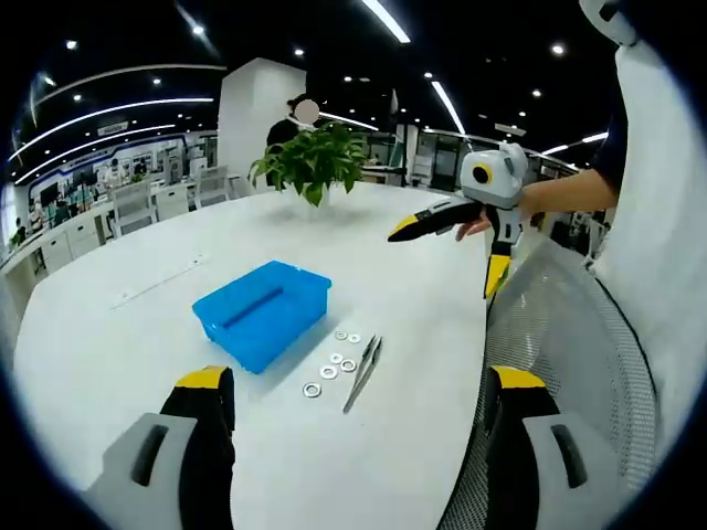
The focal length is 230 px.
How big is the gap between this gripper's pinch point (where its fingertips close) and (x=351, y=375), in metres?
0.14

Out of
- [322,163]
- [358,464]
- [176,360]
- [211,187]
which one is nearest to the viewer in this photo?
[358,464]

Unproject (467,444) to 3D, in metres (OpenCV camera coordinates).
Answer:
(0.116, 0.190, 0.173)

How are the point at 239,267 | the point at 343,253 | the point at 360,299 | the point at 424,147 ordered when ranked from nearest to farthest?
the point at 360,299 → the point at 239,267 → the point at 343,253 → the point at 424,147

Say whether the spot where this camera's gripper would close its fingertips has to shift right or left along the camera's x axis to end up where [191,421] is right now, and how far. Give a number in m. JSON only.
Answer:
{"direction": "left", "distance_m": 0.063}

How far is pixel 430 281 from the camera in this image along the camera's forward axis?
1.491 ft

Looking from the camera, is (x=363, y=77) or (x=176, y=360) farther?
(x=363, y=77)

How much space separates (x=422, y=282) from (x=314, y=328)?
0.24 m

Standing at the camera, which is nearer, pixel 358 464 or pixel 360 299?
pixel 358 464

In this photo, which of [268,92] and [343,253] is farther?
[268,92]

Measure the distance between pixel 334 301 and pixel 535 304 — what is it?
1.072ft

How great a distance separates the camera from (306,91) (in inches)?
123.33

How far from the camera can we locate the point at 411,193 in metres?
1.55

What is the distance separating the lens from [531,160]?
4.08m

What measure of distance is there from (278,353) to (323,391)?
7.5cm

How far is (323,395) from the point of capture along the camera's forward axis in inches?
8.49

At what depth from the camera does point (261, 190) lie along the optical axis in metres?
2.80

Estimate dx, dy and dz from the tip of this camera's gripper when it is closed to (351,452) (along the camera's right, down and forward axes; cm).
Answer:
(-0.9, 10.8, 4.4)

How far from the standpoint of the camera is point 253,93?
2312 mm

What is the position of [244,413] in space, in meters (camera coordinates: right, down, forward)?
(-0.114, 0.148, 0.179)

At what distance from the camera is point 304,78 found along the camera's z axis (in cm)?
286.5

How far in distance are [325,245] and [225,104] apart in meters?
3.81

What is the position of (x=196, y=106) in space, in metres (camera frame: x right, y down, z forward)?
(-3.724, -3.661, 3.408)

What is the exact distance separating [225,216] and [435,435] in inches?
36.69

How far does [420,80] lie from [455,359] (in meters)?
4.62

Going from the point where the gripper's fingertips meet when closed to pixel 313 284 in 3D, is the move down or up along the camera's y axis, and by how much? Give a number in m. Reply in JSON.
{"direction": "up", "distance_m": 0.031}

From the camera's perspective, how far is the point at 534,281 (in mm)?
309
